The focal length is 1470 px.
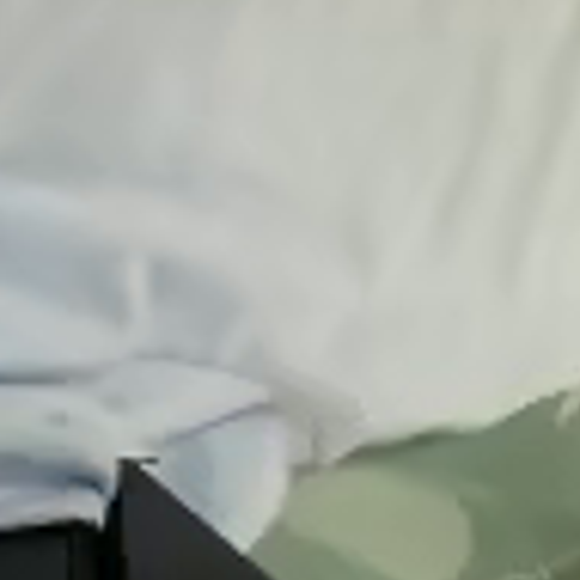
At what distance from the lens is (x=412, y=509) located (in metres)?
0.37

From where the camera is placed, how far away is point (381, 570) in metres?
0.37

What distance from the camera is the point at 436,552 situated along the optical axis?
1.286 ft

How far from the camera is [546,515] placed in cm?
43.9

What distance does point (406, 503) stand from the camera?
36.6 cm

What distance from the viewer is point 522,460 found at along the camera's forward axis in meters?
0.41

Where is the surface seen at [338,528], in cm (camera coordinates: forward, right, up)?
(34.5, 1.1, -5.5)

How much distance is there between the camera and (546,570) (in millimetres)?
458

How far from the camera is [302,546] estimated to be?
1.099 feet

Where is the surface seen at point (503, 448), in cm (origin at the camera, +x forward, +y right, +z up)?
(39.7, 5.6, -4.2)

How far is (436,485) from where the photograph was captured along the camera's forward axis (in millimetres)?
375
